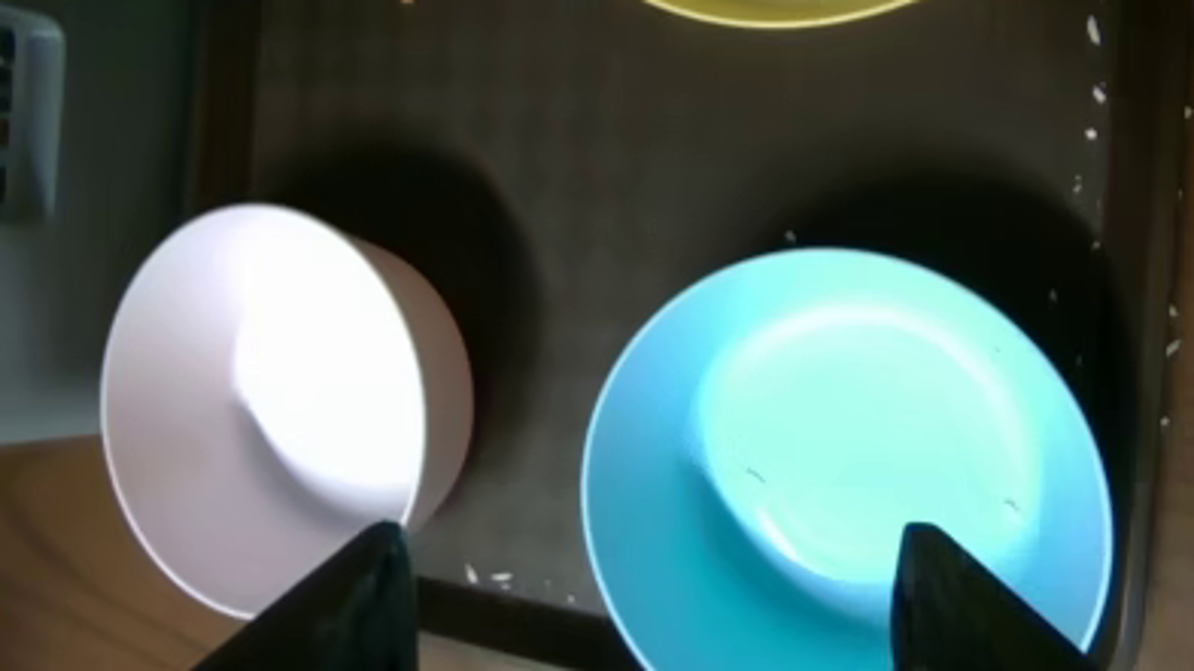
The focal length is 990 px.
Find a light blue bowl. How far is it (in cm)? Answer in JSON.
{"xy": [837, 405], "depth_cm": 26.6}
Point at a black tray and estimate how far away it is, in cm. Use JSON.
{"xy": [572, 144], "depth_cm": 29.8}
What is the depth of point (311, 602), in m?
0.080
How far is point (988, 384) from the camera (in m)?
0.244
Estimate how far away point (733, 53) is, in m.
0.280
